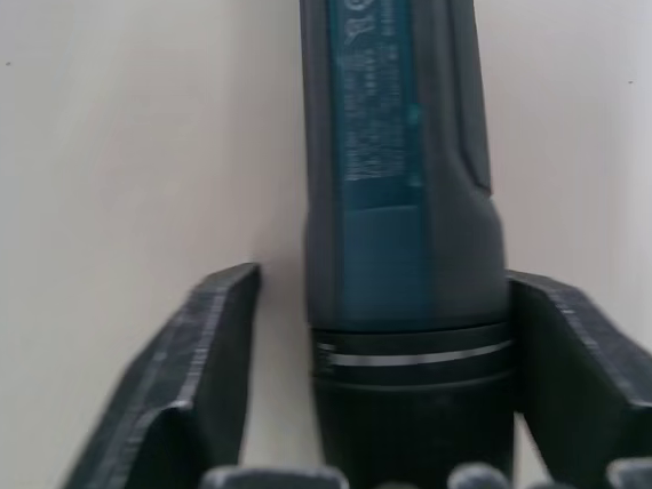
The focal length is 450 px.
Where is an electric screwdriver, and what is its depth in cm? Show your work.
Pixel: (408, 302)
Opposite edges: (305, 234), (498, 219)
Span in the image = √((498 − 305)² + (234 − 219)²) = 194 px
Physical span ≈ 3.3 cm
Depth = focal length × physical span ÷ span in the image = 450 × 3.3 ÷ 194 = 7.7 cm
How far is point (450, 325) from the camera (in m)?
0.070
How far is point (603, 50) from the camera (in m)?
0.104
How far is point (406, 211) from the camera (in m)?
0.070
